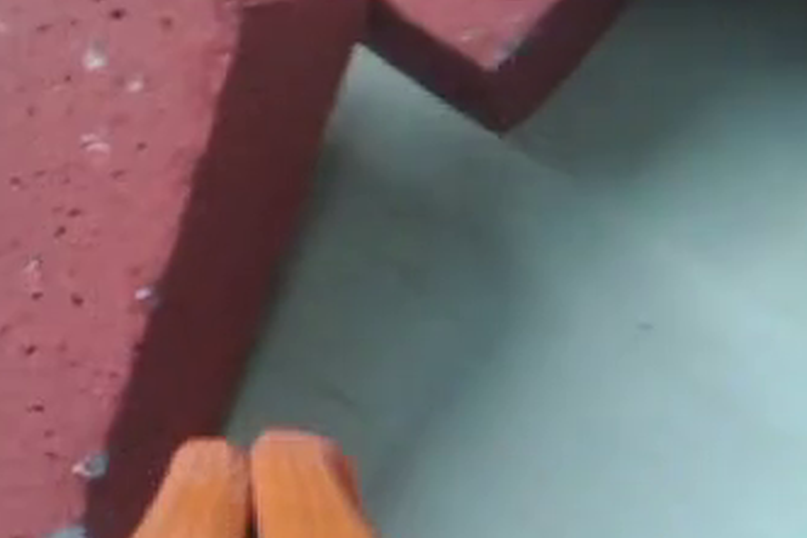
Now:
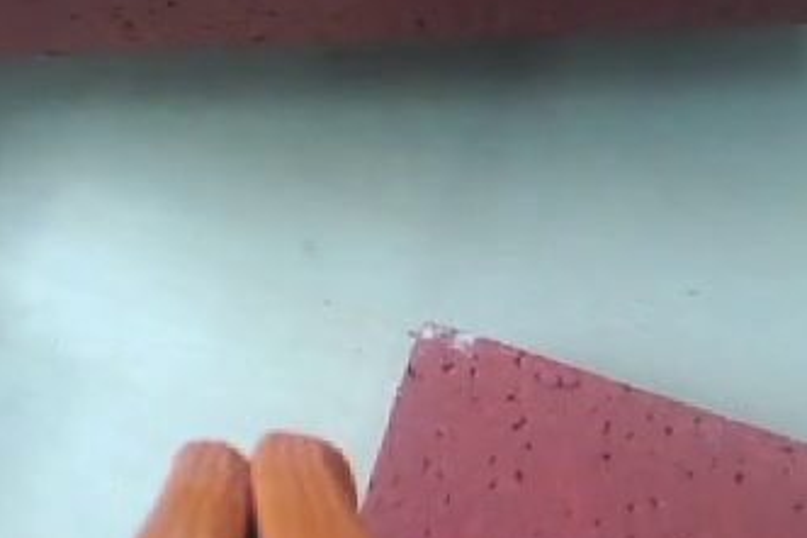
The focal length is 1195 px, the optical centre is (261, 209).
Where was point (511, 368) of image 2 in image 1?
out of view
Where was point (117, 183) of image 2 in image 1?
out of view
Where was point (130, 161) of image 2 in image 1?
out of view
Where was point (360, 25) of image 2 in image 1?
out of view
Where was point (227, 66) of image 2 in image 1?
out of view
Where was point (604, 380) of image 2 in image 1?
out of view
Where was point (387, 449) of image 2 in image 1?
out of view
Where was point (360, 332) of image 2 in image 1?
out of view
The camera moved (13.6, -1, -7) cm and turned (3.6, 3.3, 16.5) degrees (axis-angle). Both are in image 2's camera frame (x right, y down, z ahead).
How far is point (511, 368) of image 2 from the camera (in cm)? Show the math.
In image 1: out of view, so can't triangulate
Depth by eye ≈ 21.8 cm
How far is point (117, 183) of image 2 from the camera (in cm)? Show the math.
In image 1: out of view, so can't triangulate
Depth by eye ≈ 29.5 cm
